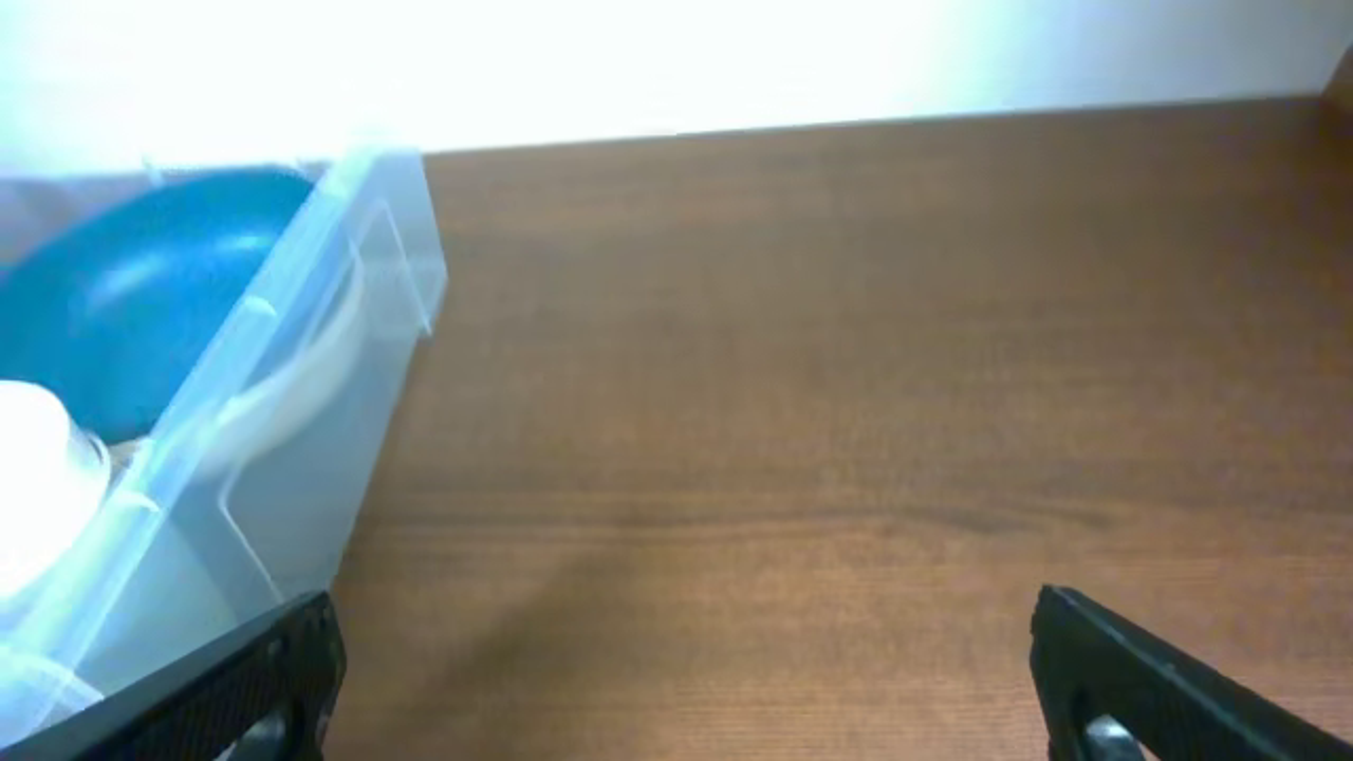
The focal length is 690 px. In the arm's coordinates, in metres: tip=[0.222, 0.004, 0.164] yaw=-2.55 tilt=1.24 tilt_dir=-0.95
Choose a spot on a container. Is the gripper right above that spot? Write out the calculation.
Container: pixel (318, 362)
Going straight down, the gripper lands: below the image
Error right in the image ~ -0.155 m
Error up in the image ~ 0.166 m
Image right, in the arm's axes = (cos(yaw), sin(yaw)) = (cos(-2.55), sin(-2.55)) = (-0.830, -0.558)
Image up, in the arm's axes = (-sin(yaw), cos(yaw)) = (0.558, -0.830)
Move = error right * image right + error up * image up = -0.155 * (-0.830, -0.558) + 0.166 * (0.558, -0.830) = (0.221, -0.051) m
New position = tip + move = (0.222, 0.004) + (0.221, -0.051) = (0.443, -0.047) m
Length of the move = sqrt(0.221**2 + (-0.051)**2) = 0.227 m
Lined up (within 0.02 m)? 0.227 >= 0.02, so no
